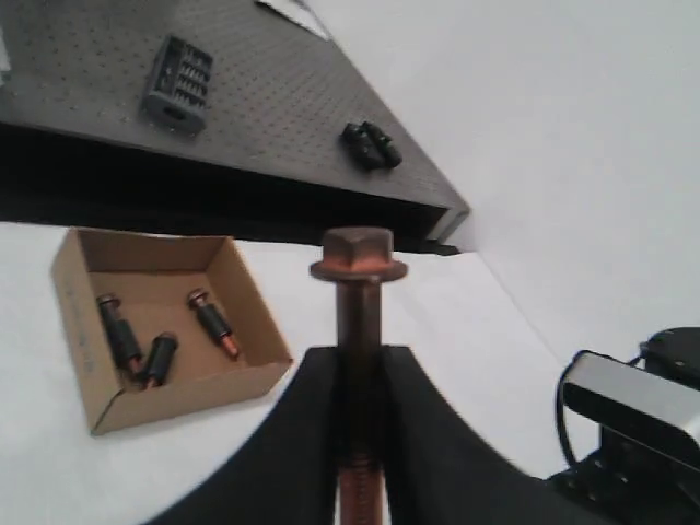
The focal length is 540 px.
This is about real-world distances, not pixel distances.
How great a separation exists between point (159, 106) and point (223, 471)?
22.38 inches

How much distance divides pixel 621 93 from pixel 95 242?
728 millimetres

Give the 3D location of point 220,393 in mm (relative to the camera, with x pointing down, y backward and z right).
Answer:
(119, -421, -101)

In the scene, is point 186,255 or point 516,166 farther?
point 516,166

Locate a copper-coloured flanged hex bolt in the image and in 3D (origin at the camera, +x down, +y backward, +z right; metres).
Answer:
(360, 296), at (0.011, -0.106, 0.002)

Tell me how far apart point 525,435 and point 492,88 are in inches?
22.98

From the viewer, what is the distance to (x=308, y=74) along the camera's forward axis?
979 millimetres

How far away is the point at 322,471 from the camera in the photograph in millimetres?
76

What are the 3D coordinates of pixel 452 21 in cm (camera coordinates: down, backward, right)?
(-41.0, -102.0, 19.0)

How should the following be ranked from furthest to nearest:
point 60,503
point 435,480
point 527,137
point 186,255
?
point 527,137
point 186,255
point 60,503
point 435,480

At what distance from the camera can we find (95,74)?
1.887 ft

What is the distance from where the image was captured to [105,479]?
350mm

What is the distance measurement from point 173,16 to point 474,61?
1.690 feet

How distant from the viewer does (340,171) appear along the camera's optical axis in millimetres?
762

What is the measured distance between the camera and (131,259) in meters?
0.473

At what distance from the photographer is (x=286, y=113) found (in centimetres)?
79.6

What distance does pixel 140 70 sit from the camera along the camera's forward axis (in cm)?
63.7

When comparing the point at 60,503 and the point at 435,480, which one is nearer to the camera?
the point at 435,480
